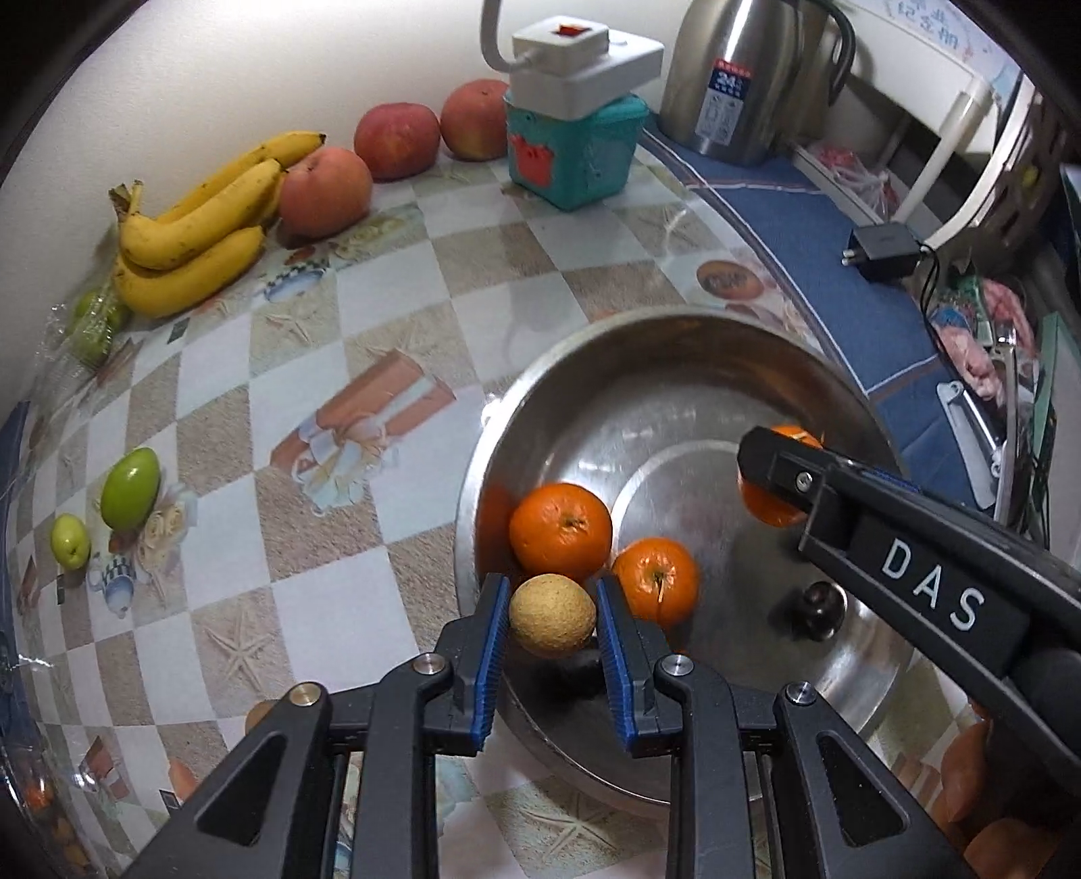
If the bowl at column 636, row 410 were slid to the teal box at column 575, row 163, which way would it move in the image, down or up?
up
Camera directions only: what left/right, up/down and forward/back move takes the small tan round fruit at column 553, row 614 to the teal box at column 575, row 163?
17 millimetres right, 240 millimetres up, 103 millimetres forward
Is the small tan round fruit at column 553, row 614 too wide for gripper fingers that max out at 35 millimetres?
nope
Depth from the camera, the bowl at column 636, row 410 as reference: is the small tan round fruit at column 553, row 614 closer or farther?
closer
